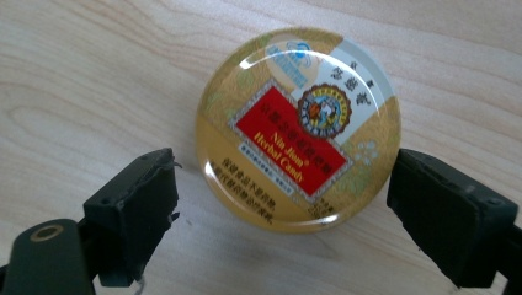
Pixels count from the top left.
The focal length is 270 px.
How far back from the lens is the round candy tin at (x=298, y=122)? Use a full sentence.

Measured from the camera, the round candy tin at (x=298, y=122) is 8.7 cm away.

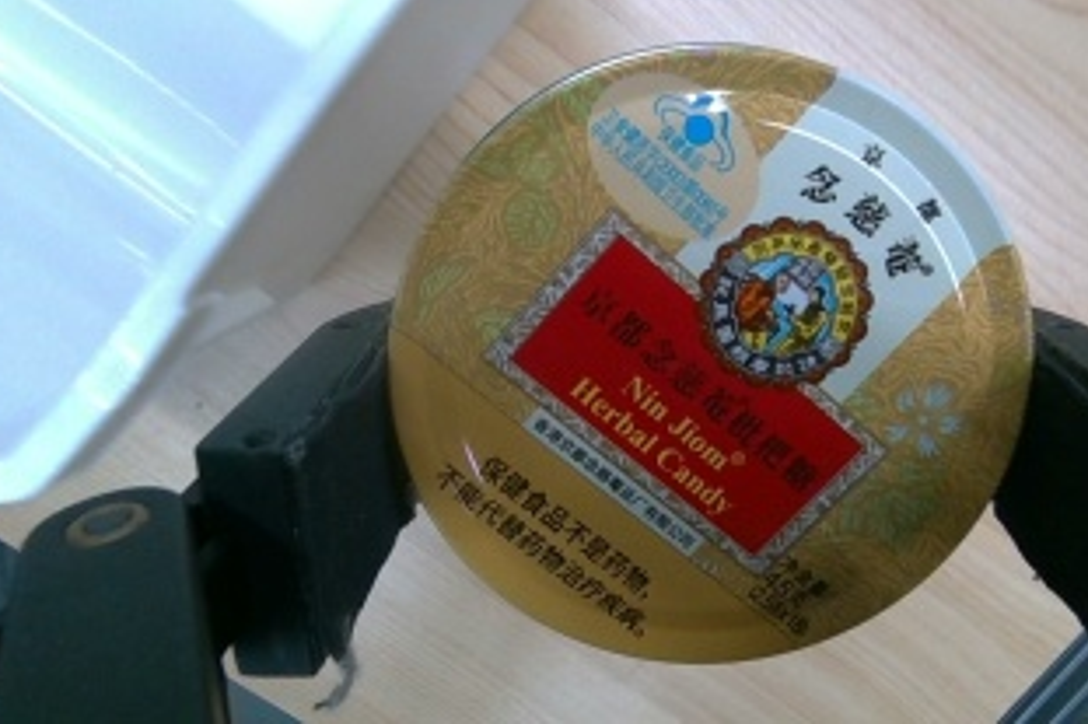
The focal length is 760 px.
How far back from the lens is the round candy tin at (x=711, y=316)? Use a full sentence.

Measured from the camera, the round candy tin at (x=711, y=316) is 7.8 cm away.

